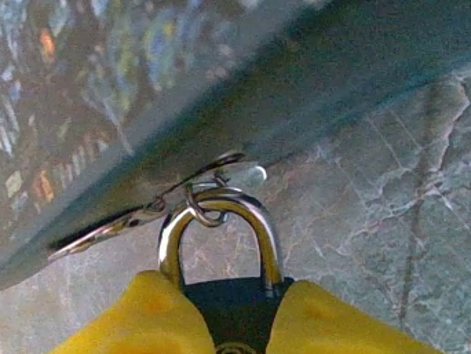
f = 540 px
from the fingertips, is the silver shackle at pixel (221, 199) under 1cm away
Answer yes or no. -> no
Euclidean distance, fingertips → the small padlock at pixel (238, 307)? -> 11mm
